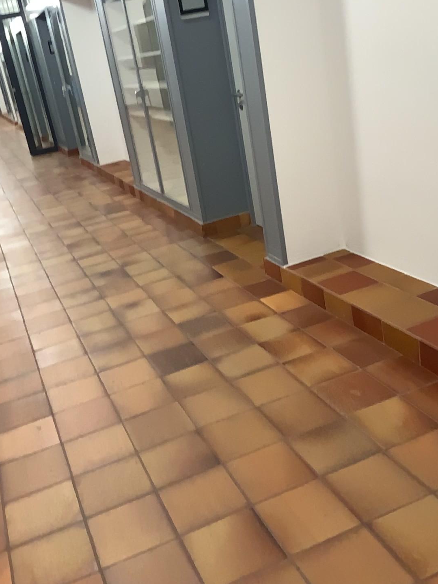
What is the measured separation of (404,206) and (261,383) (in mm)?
1169

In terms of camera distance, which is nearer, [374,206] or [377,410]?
[377,410]

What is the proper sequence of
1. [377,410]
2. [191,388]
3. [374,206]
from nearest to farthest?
[377,410] → [191,388] → [374,206]

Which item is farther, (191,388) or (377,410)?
(191,388)

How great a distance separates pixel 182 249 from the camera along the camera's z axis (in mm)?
4733

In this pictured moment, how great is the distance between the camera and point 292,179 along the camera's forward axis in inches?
143

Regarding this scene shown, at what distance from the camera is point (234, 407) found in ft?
8.67

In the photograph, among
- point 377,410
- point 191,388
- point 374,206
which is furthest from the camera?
point 374,206

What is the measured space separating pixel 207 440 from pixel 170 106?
2.97 meters

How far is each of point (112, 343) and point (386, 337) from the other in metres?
1.41

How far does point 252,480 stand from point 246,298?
1.58 metres

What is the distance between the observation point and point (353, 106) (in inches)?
132

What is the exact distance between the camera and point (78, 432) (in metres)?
2.66

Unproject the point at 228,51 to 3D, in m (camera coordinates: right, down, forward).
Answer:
(0.07, -1.71, 4.56)

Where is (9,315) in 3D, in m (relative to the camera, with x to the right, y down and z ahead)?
(-1.33, 0.15, 4.10)

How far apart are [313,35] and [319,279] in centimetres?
129

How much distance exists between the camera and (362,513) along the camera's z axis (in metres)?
1.97

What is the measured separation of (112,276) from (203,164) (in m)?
1.14

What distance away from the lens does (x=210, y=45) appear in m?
4.60

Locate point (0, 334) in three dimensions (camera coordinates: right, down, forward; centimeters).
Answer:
(-130, 25, 384)

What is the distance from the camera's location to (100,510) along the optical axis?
2.19m

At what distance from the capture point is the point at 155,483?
228 cm
